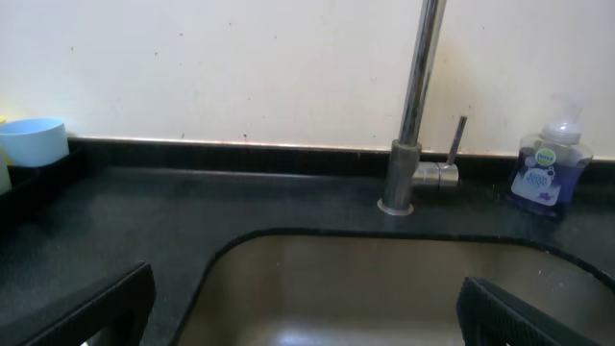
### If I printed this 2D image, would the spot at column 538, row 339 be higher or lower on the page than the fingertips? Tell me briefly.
The spot at column 538, row 339 is lower in the 2D image.

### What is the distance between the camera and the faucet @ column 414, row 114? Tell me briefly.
The depth is 364 mm.

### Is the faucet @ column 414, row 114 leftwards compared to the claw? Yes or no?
no

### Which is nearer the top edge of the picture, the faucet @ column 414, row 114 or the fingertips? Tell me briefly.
The faucet @ column 414, row 114 is closer to the top edge than the fingertips.

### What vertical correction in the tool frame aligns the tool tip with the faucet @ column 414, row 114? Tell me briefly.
You'd move 36 mm down.

